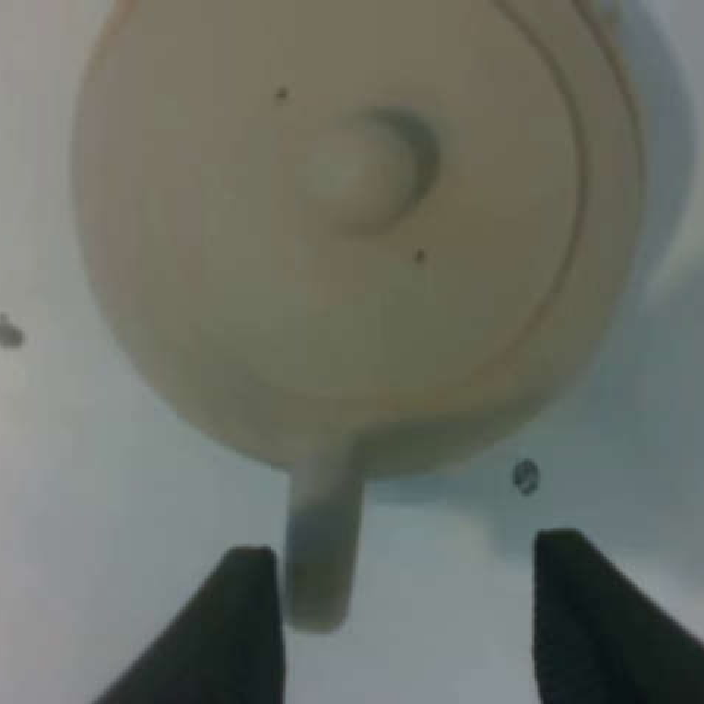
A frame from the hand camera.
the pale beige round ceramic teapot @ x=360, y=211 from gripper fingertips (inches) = 3.1
